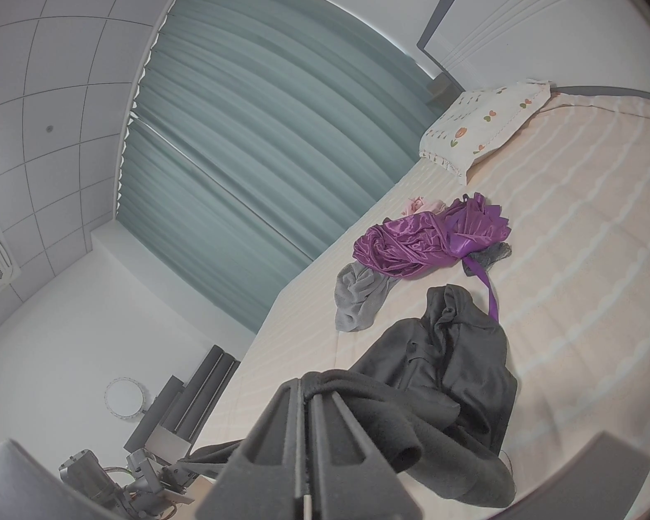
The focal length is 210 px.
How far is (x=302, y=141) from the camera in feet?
4.916

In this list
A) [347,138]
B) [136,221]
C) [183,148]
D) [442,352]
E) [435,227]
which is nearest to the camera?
[442,352]

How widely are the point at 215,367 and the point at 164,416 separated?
2.808ft

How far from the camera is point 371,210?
52.85 inches

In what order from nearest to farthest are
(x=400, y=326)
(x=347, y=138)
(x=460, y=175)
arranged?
(x=400, y=326) → (x=460, y=175) → (x=347, y=138)

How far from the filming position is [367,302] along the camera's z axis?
53.8 cm

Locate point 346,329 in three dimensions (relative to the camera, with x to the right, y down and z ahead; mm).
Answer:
(60, 188, 569)

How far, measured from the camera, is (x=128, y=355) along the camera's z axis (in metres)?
1.822

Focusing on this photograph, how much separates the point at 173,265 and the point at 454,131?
10.454ft

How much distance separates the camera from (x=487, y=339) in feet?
0.820

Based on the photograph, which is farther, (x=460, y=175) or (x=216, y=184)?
(x=216, y=184)

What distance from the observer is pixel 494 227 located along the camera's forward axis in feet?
1.194

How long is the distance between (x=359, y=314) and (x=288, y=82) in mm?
1634

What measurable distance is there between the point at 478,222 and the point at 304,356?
619 mm

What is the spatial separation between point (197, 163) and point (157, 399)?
8.206ft

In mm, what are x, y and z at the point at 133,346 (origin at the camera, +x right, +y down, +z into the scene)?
(-2372, 1065, 1920)

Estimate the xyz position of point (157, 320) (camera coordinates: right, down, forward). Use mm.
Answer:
(-2236, 798, 2302)

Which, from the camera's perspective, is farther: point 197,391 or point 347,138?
point 197,391

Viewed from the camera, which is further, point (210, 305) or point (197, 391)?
point (210, 305)

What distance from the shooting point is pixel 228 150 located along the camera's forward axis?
1.605 meters

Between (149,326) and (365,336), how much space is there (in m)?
2.998

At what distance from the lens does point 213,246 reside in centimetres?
218.5

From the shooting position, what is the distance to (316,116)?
139.2 cm
